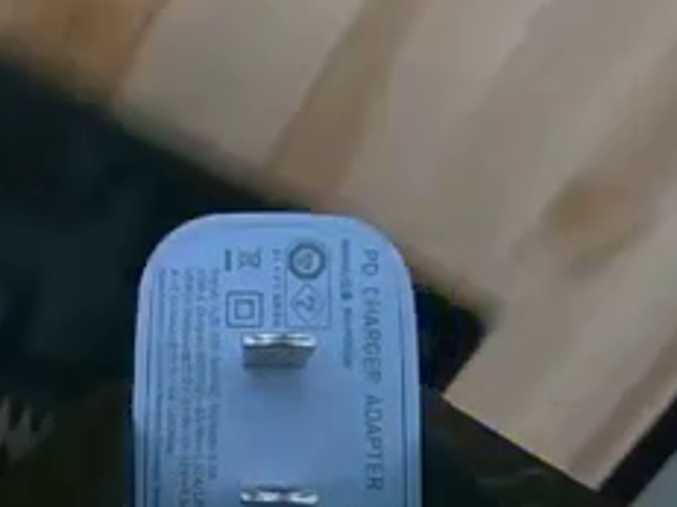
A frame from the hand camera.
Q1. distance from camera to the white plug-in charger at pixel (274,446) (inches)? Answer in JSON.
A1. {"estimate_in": 3.5}

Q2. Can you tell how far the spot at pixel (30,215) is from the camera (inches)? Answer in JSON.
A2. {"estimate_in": 9.2}

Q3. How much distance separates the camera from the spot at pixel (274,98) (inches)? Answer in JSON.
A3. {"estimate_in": 10.3}

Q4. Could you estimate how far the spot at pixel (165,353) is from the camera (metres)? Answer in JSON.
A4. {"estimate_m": 0.091}

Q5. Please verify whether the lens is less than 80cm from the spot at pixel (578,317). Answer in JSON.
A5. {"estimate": true}

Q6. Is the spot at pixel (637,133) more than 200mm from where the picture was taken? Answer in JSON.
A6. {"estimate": true}

